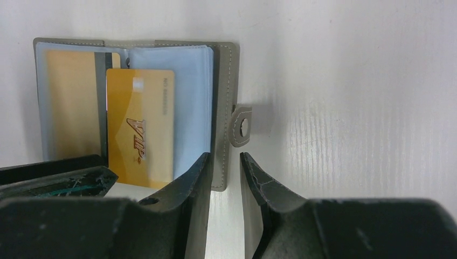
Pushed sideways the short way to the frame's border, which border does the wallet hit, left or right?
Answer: left
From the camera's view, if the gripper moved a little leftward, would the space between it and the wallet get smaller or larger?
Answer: smaller
